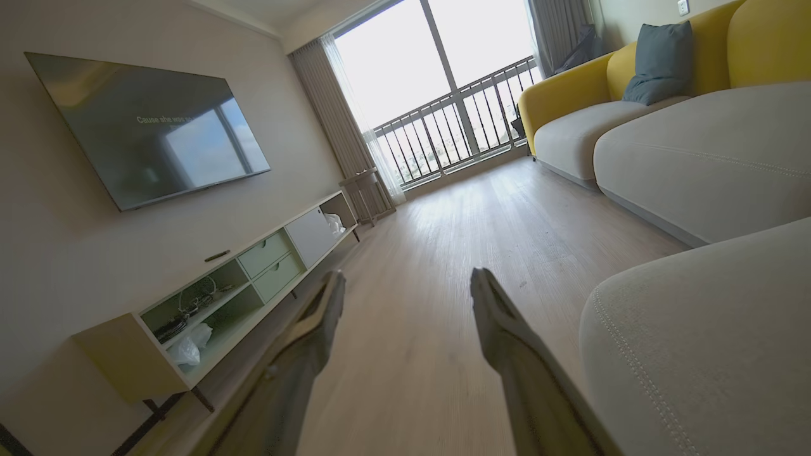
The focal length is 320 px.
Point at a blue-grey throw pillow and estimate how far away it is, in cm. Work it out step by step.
Location: (656, 63)
Edges: (655, 102), (670, 24)
Size in the image = sqrt((670 - 655)^2 + (102 - 24)^2) = 79 px
Real size: about 33.3 cm
Depth = focal length * real size / size in the image = 320 * 33.3 / 79 = 134.9 cm
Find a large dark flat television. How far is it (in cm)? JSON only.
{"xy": [153, 126], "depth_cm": 161.7}
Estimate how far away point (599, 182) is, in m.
1.411
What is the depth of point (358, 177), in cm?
321.0
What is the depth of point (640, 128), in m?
1.127
